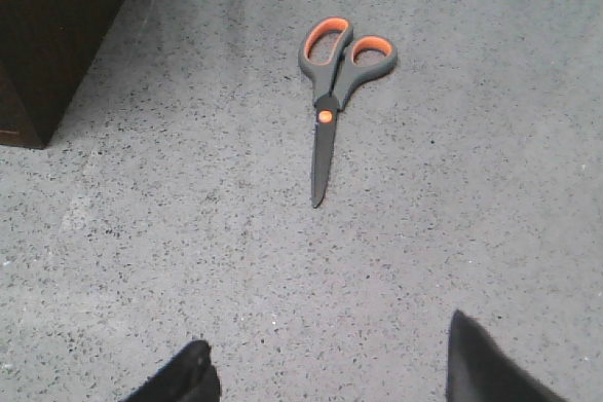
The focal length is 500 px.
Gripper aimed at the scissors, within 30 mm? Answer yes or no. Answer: no
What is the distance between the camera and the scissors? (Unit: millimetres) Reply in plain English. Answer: Roughly 403 mm.
